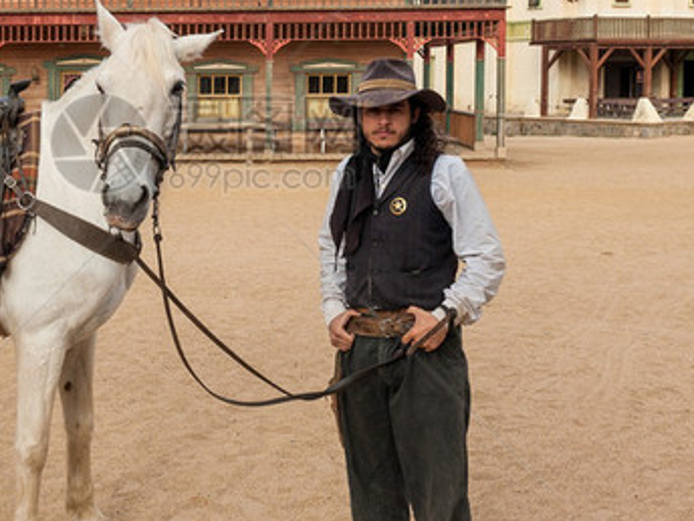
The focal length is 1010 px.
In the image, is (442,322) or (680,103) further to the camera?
(680,103)

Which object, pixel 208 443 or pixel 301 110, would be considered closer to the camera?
pixel 208 443

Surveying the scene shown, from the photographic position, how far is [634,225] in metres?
13.7

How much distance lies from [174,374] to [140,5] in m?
17.8

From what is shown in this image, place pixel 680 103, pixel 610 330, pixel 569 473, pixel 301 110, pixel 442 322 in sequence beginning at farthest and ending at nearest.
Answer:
pixel 680 103 → pixel 301 110 → pixel 610 330 → pixel 569 473 → pixel 442 322

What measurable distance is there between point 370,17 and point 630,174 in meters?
6.35

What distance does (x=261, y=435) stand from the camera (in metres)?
5.57

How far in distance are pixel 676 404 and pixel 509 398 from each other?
94cm

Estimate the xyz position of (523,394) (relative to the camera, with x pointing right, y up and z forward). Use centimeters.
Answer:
(104, -79, 642)

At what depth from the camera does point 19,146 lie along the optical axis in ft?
12.0

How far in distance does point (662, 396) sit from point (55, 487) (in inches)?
145

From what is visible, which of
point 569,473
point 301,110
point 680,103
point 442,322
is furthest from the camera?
point 680,103

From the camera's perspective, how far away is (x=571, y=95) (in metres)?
42.8

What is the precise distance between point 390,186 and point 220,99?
70.1ft

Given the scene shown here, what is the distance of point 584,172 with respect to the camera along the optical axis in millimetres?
21612

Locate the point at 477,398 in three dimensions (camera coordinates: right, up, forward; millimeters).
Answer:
(752, -805, 6324)

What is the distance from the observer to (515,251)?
11675 mm

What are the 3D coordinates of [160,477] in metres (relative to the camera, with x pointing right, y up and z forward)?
(-0.90, -1.03, 4.90)

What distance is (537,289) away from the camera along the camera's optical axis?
31.4 ft

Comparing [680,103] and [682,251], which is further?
[680,103]

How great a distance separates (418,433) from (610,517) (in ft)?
5.77

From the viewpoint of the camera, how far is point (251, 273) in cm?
1015

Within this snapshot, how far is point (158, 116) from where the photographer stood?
3383 mm
